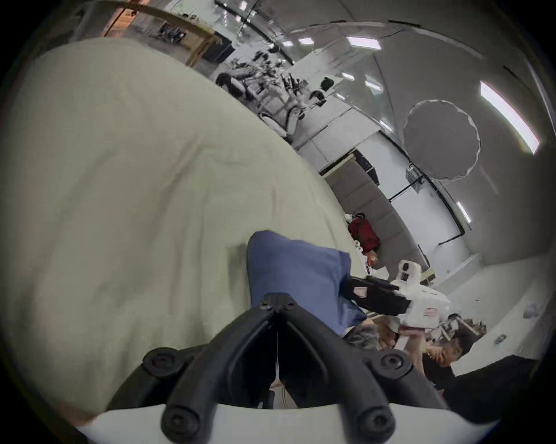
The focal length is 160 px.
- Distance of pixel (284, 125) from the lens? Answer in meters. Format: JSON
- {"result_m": 2.67}
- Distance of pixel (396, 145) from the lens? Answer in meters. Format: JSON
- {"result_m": 5.74}
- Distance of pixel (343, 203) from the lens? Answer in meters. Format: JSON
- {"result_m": 1.28}
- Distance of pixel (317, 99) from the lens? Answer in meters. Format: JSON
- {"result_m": 1.98}
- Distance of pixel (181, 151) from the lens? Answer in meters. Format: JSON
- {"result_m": 0.21}
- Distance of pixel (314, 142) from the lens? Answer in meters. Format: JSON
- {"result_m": 3.20}
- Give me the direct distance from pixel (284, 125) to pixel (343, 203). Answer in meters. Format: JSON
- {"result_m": 2.18}
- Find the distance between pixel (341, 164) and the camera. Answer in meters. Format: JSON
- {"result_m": 1.40}
